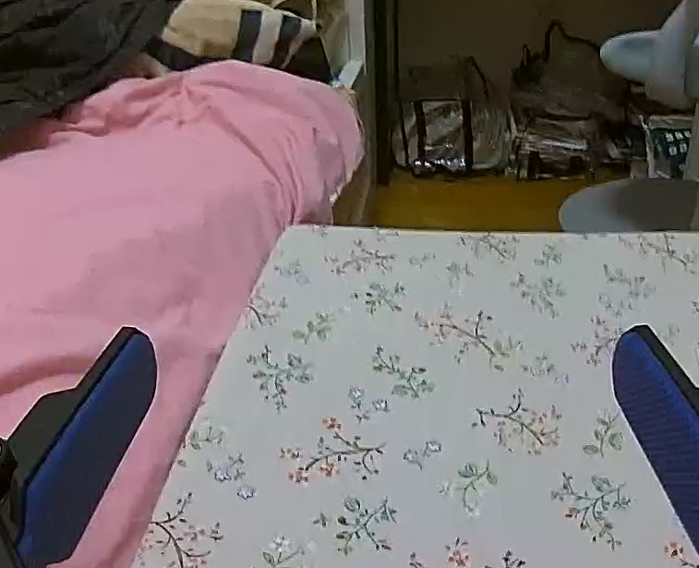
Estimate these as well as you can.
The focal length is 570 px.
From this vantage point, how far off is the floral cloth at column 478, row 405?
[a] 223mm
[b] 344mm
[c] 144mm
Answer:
b
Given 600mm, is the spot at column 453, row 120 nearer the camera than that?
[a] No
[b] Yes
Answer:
a
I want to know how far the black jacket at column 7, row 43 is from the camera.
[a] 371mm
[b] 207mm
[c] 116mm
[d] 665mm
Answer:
d
